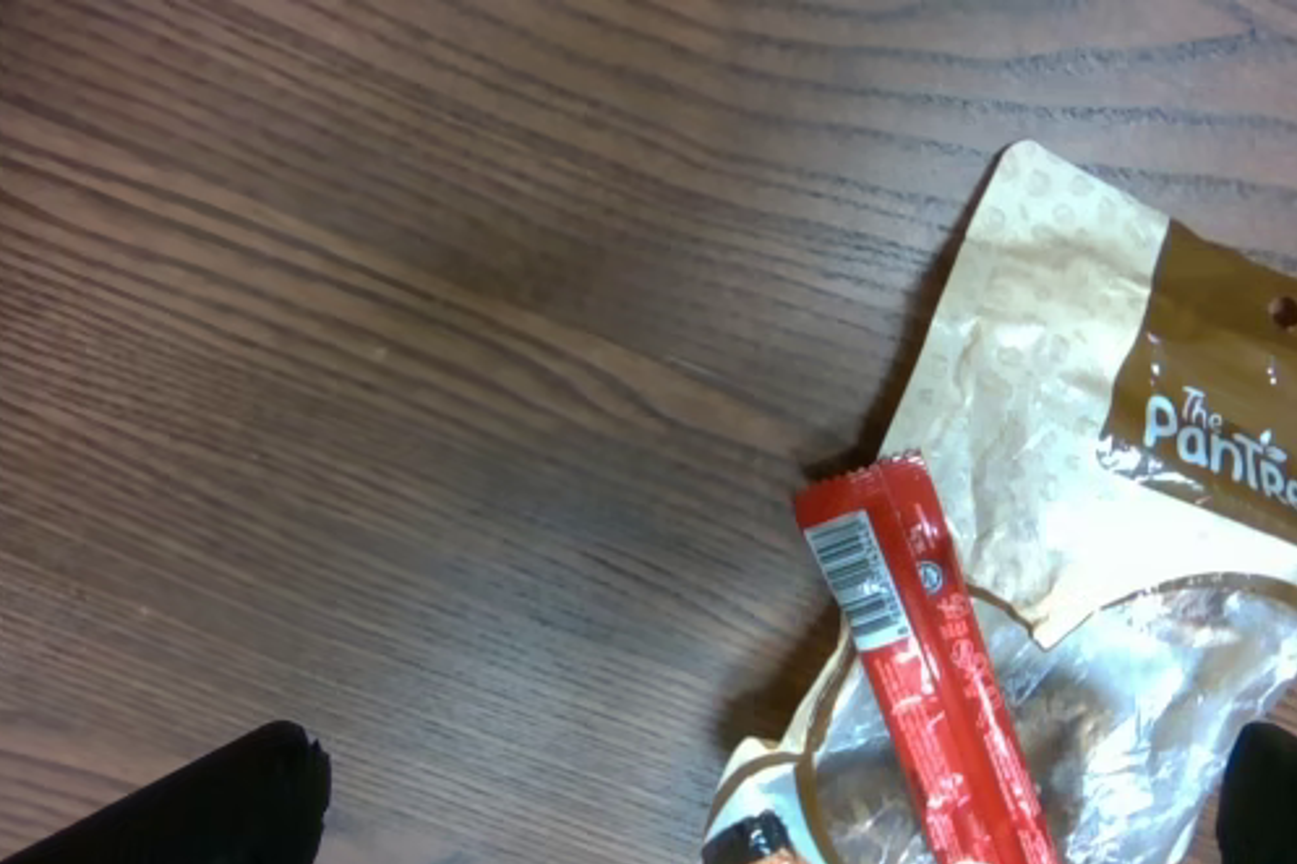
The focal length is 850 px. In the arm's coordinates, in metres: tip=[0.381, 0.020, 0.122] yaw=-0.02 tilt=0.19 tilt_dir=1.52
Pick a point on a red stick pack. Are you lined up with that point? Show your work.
Red stick pack: pixel (872, 523)
Spot straight below the gripper: (752, 474)
Error right in the image: about 0.029 m
Error up in the image: about -0.006 m
Image right, in the arm's axes = (cos(yaw), sin(yaw)) = (cos(-0.02), sin(-0.02)) = (1.000, -0.020)
Image up, in the arm's axes = (-sin(yaw), cos(yaw)) = (0.020, 1.000)
Move = error right * image right + error up * image up = 0.029 * (1.000, -0.020) + (-0.006) * (0.020, 1.000) = (0.029, -0.007) m
New position = tip + move = (0.381, 0.020) + (0.029, -0.007) = (0.410, 0.013) m
Distance to move = sqrt(0.029^2 + (-0.007)^2) = 0.030 m
Lined up (within 0.02 m)? 0.030 >= 0.02, so no
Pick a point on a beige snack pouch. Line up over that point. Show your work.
Beige snack pouch: pixel (1220, 458)
Spot straight below the gripper: (752, 474)
Error right in the image: about 0.107 m
Error up in the image: about 0.011 m
Image right, in the arm's axes = (cos(yaw), sin(yaw)) = (cos(-0.02), sin(-0.02)) = (1.000, -0.020)
Image up, in the arm's axes = (-sin(yaw), cos(yaw)) = (0.020, 1.000)
Move = error right * image right + error up * image up = 0.107 * (1.000, -0.020) + 0.011 * (0.020, 1.000) = (0.107, 0.009) m
New position = tip + move = (0.381, 0.020) + (0.107, 0.009) = (0.488, 0.029) m
Distance to move = sqrt(0.107^2 + 0.009^2) = 0.107 m
Lined up already (within 0.02 m)? 0.107 >= 0.02, so no
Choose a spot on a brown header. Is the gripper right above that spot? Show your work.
Brown header: pixel (1256, 382)
Spot straight below the gripper: (752, 474)
Error right in the image: about 0.116 m
Error up in the image: about 0.027 m
Image right, in the arm's axes = (cos(yaw), sin(yaw)) = (cos(-0.02), sin(-0.02)) = (1.000, -0.020)
Image up, in the arm's axes = (-sin(yaw), cos(yaw)) = (0.020, 1.000)
Move = error right * image right + error up * image up = 0.116 * (1.000, -0.020) + 0.027 * (0.020, 1.000) = (0.117, 0.025) m
New position = tip + move = (0.381, 0.020) + (0.117, 0.025) = (0.498, 0.045) m
Distance to move = sqrt(0.117^2 + 0.025^2) = 0.120 m
Lined up (within 0.02 m)? 0.120 >= 0.02, so no
